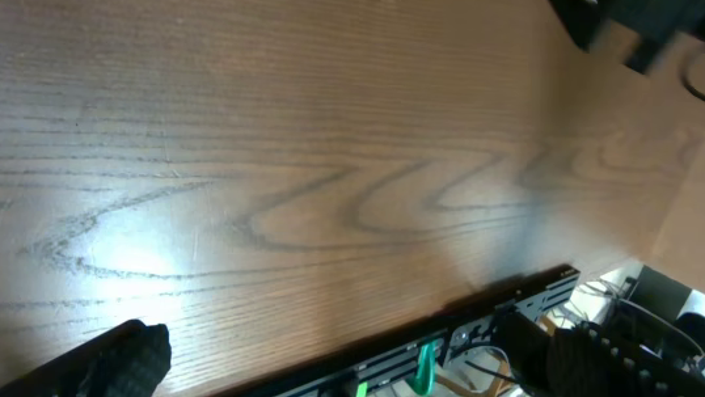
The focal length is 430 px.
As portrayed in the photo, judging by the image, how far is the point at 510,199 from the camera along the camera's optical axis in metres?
0.498

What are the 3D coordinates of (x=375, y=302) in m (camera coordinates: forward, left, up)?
(0.437, -0.024, -0.106)

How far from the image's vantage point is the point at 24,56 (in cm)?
20.4

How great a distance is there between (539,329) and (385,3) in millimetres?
432

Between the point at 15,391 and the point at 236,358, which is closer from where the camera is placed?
the point at 15,391

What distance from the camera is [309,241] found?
13.94 inches

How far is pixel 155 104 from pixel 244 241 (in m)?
0.118

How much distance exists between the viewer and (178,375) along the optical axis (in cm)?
33.7

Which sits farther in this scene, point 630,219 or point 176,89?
point 630,219

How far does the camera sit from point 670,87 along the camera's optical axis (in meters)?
0.616

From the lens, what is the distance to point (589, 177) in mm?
587

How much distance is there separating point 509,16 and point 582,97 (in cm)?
18.4

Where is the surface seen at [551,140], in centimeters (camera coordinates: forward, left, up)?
(49.4, -23.4, 6.8)

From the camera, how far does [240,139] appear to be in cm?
28.2

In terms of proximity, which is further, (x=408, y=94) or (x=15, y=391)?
(x=408, y=94)

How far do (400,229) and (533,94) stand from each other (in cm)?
20.2

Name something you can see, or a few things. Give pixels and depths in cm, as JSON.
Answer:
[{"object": "black rail", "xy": [465, 340], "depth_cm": 53.1}]

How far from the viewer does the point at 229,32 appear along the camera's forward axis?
9.87 inches
